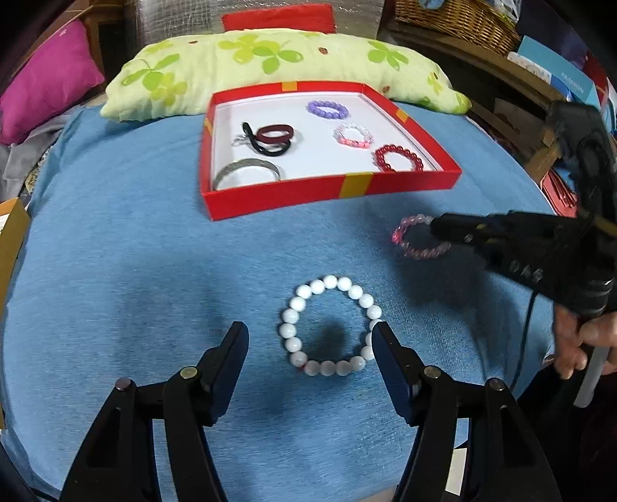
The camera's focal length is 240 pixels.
Q1. Of the two, the red tray seen at (278, 197) and the green floral pillow seen at (269, 65), which is closest to the camera?
A1. The red tray

Q2. What is the distance between the camera and pixel (227, 414) (centimeters)? A rough figure will do.
A2. Approx. 12 cm

Q3. Determine whether pixel (319, 71) or pixel (208, 406) is closer to the camera.
A3. Pixel (208, 406)

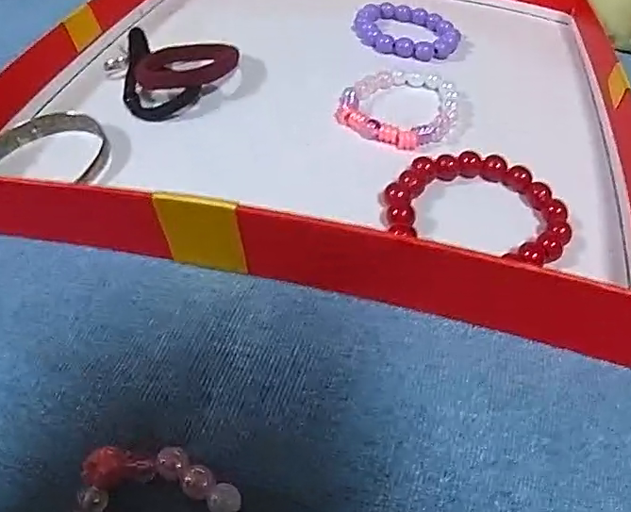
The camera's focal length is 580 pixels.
Q4. Of the two, pixel (106, 245) and the blue cloth seen at (496, 478), which is closest to the camera?
A4. The blue cloth seen at (496, 478)

Q5. What is the distance between the camera and pixel (121, 324) (centimeters)? A rough figure will do.
A5. Approx. 16 cm

Q6. Determine whether pixel (356, 198) or pixel (172, 41) is closer to the camera.
A6. Pixel (356, 198)

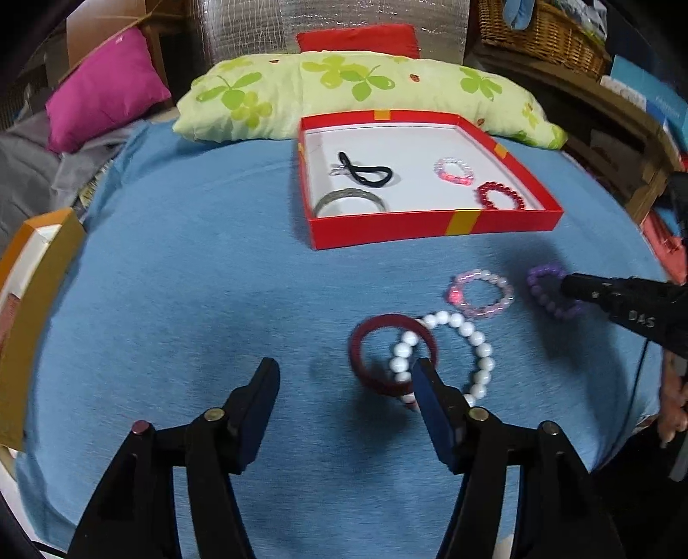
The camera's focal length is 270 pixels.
Q7. Of the two, the green-patterned pillow seen at (344, 90) and the red box seen at (429, 223), which is closest to the camera?
A7. The red box

Q8. What is the distance between the camera and pixel (553, 241) (centimeters)? A rough figure will do.
A8. Approx. 21 cm

Q9. Determine whether pixel (275, 103) or pixel (123, 274) is closer to the camera.
A9. Pixel (123, 274)

